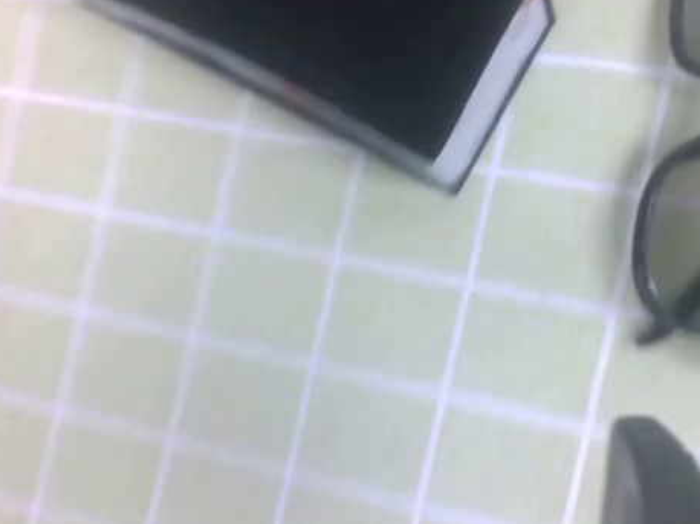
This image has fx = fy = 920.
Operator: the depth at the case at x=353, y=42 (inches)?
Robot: approx. 11.2 inches
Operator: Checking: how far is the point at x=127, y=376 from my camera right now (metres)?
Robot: approx. 0.340 metres
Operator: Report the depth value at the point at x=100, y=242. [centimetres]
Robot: approx. 35.0 centimetres
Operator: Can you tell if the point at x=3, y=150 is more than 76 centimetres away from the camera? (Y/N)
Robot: N
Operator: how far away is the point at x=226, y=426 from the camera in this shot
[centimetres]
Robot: approx. 32.6 centimetres
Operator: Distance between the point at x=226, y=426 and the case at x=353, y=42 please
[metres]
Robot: approx. 0.140 metres
